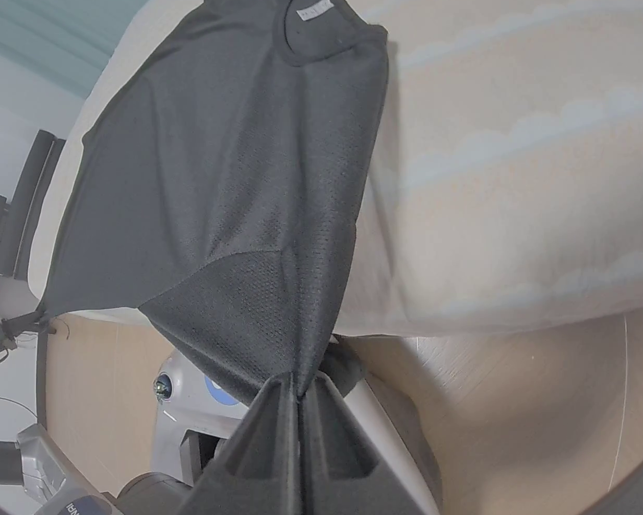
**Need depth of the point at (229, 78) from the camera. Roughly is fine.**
From the viewpoint of this photo, the point at (229, 78) is 21 cm away.

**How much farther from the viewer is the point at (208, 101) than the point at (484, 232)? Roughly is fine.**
How much farther the point at (208, 101) is than the point at (484, 232) from the camera: 10 cm.

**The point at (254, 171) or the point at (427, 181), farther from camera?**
Given the point at (254, 171) and the point at (427, 181), the farther one from the lens is the point at (254, 171).

